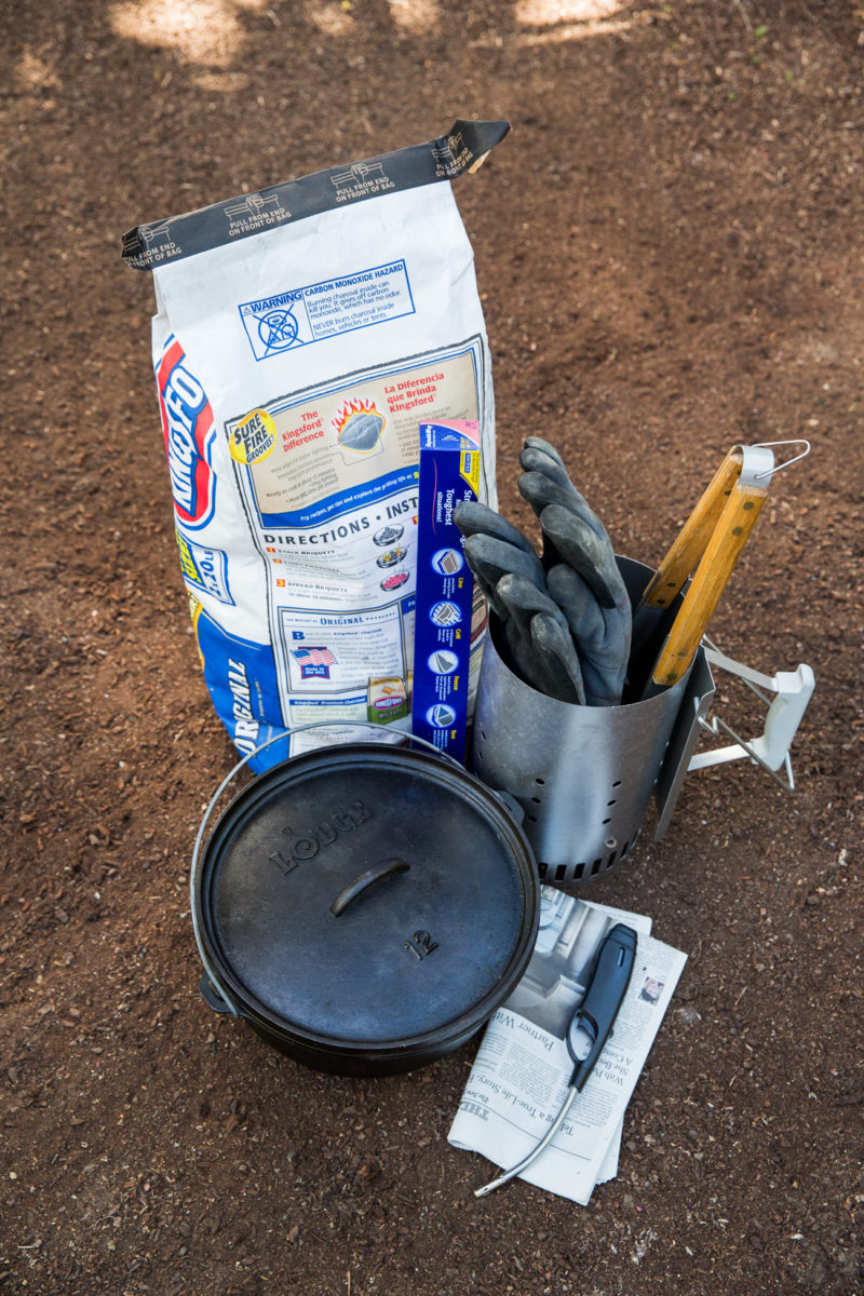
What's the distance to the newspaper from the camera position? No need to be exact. 4 feet
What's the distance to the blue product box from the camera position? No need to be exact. 4 feet
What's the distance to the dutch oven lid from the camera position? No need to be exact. 4 feet
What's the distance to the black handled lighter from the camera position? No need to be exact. 4 feet
